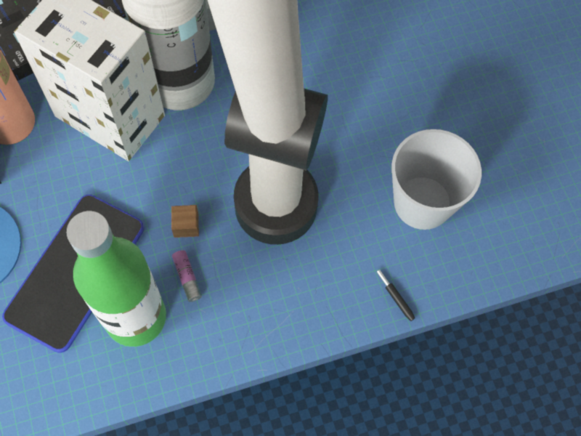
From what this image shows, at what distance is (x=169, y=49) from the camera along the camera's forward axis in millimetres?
813

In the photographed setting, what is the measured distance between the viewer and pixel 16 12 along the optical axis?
0.936 meters

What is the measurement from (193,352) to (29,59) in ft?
1.035

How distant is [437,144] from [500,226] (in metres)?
0.113

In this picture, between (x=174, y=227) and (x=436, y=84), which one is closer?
(x=174, y=227)

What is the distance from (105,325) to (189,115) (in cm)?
26.1

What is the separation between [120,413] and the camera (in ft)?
2.633

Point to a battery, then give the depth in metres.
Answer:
(187, 275), 0.838 metres

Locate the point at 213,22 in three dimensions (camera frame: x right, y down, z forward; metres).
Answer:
(-0.085, -0.213, 0.948)

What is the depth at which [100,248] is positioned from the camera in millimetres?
624

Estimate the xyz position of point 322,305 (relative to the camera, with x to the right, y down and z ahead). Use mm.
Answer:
(31, 85, 845)

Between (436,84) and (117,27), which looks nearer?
(117,27)

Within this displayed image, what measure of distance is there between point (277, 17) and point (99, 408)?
47.6 centimetres

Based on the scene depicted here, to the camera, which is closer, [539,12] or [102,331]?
[102,331]

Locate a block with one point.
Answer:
(184,221)

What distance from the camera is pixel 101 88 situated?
0.762 m

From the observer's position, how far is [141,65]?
2.642ft

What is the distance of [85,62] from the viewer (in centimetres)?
75.8

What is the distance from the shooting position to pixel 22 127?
0.883 meters
